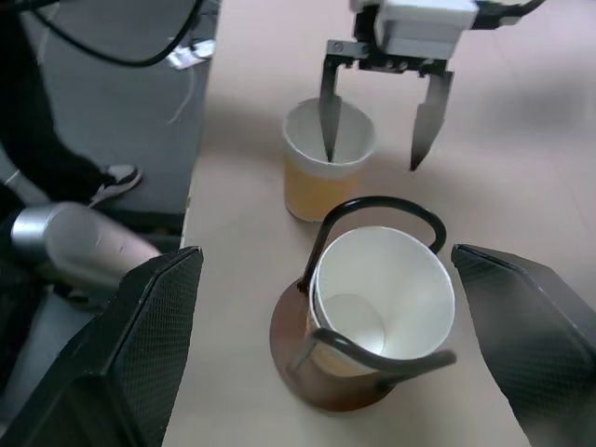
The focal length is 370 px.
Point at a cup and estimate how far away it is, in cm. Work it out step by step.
Location: (318, 185)
Endpoints: (285, 160), (369, 158)
Size in pixels = sqrt((369 - 285)**2 + (160 - 158)**2) = 84 px
Real size ~ 6.1 cm
Depth = focal length * real size / size in pixels = 370 * 6.1 / 84 = 26.9 cm
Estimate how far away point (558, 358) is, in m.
0.064
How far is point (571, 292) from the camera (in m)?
0.070
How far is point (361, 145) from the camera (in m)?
0.284
